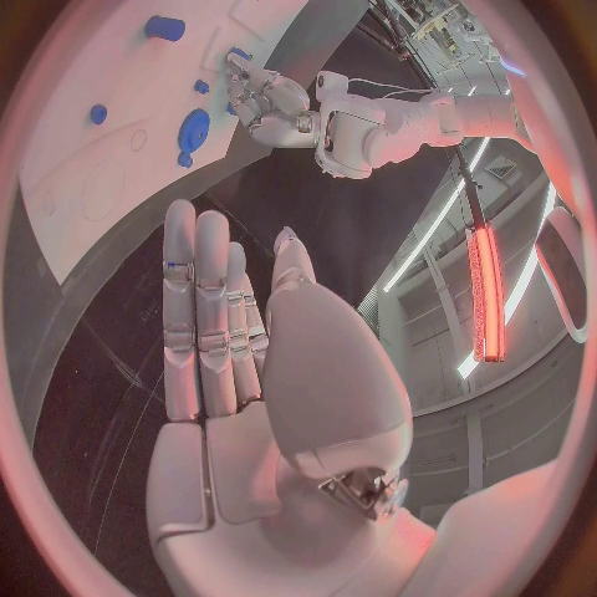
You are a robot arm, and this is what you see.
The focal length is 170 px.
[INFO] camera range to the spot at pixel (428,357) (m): 1.96
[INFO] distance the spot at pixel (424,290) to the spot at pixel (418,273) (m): 0.27
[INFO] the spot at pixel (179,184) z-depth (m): 0.25
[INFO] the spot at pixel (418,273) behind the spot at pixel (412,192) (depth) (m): 1.42
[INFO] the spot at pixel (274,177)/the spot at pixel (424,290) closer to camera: spot at pixel (274,177)
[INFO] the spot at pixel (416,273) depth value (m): 2.43
